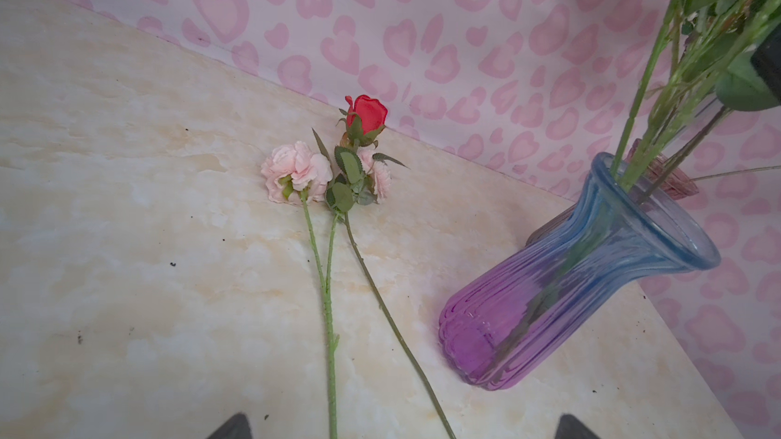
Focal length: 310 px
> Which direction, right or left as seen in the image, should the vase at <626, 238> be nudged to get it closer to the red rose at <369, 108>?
Left
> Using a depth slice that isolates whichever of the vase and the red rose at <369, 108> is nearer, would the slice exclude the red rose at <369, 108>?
Yes
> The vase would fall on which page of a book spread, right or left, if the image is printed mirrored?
Left
